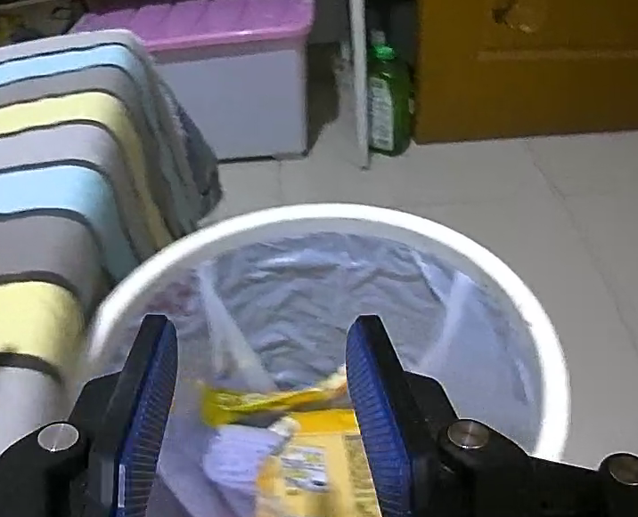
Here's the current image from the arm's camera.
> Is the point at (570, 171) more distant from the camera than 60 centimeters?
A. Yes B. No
A
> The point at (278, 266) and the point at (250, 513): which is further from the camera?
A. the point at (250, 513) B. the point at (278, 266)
B
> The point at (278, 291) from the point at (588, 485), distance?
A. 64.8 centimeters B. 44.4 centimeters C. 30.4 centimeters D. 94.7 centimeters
C
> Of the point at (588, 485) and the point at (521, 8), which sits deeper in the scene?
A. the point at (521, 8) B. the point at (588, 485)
A
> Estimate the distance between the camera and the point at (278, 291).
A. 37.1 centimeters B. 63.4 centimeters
A
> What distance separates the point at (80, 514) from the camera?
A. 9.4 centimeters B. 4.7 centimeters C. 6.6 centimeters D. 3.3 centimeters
C
